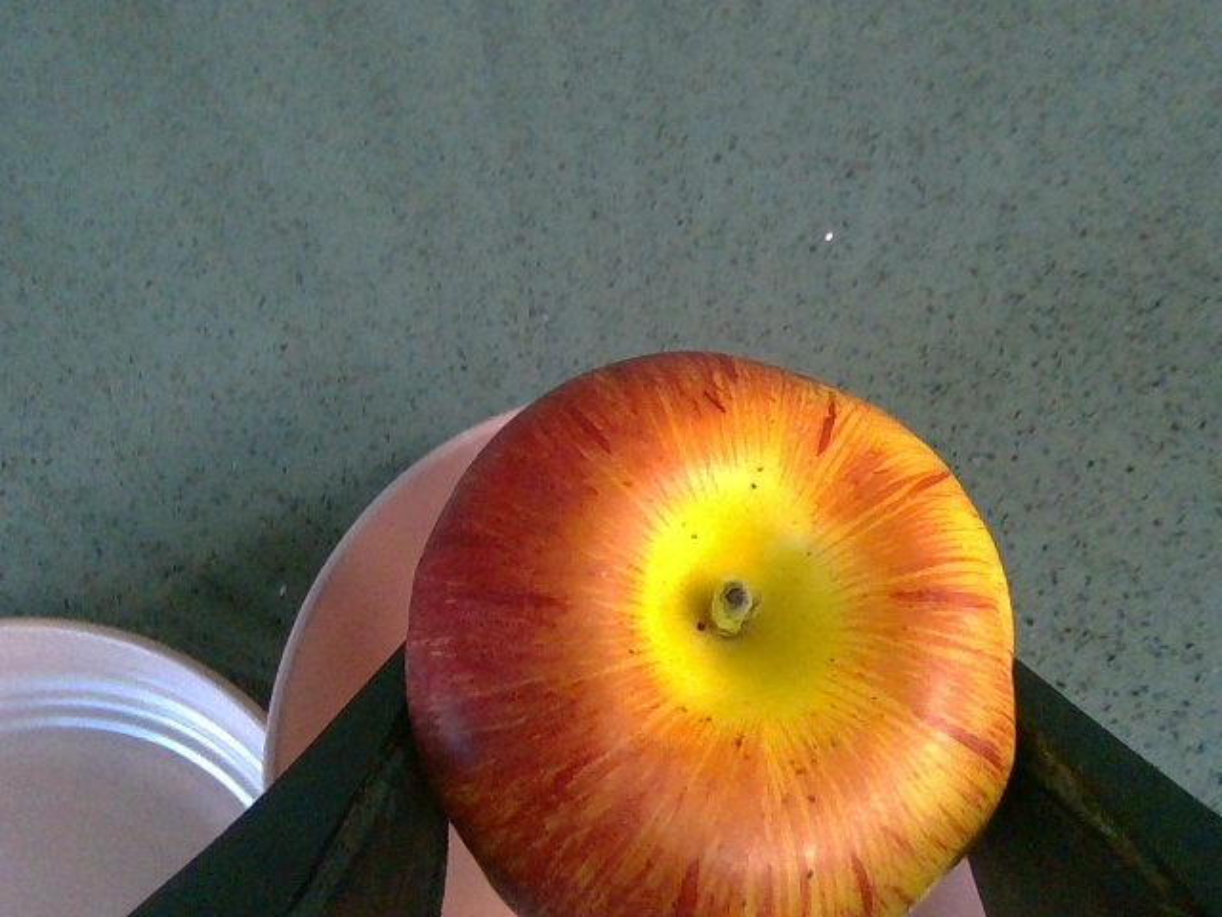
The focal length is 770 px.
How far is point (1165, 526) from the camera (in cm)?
21.1
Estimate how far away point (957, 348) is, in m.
0.237
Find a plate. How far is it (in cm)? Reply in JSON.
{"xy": [96, 767], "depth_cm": 18.0}
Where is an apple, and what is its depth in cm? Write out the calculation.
Pixel: (711, 640)
Opposite edges: (407, 635), (1012, 635)
Apparent size = 1012 - 407 = 605 px
Physical size ~ 6.1 cm
Distance from the camera = focal length * physical size / apparent size = 770 * 6.1 / 605 = 7.8 cm
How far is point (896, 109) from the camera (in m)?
0.281
